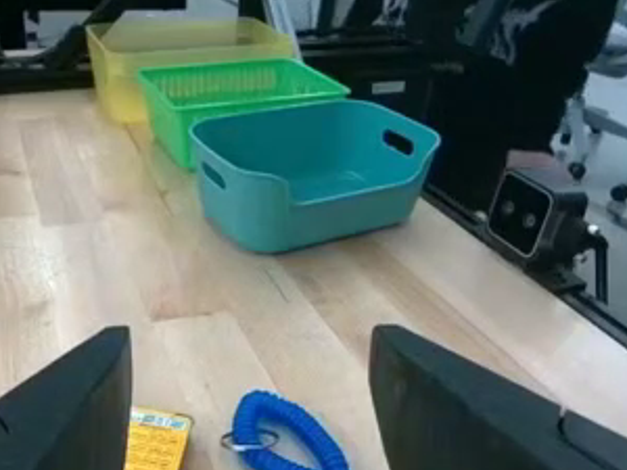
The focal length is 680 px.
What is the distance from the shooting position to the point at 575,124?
10.121 feet

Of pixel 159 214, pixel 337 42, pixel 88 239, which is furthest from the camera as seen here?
pixel 337 42

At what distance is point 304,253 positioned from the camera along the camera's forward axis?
0.428 meters

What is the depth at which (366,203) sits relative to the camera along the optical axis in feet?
1.431

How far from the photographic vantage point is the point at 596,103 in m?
3.258

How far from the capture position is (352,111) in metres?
0.503

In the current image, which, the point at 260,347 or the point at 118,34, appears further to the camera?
the point at 118,34

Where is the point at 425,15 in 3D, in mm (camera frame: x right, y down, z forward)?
(131, -268, 858)

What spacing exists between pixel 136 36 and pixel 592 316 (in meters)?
0.503

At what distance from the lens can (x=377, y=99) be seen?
2.788ft

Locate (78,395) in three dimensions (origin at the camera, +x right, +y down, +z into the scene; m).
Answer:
(-0.027, 0.019, 0.075)

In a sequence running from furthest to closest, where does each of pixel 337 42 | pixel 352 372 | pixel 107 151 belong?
1. pixel 337 42
2. pixel 107 151
3. pixel 352 372

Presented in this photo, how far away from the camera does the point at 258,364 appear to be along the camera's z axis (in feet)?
1.086

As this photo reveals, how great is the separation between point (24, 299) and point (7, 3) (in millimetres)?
774

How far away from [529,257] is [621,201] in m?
2.438

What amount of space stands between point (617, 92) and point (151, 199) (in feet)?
10.760

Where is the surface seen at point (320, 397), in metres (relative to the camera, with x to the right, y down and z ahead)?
(0.002, 0.075, 0.316)

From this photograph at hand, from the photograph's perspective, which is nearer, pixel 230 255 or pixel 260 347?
pixel 260 347

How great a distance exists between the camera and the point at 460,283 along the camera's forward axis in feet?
1.372

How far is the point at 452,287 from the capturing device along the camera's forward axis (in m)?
0.415

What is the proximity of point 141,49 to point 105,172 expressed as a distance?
0.234m

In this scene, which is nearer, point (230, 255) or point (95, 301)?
point (95, 301)

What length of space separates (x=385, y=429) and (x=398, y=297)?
295 mm
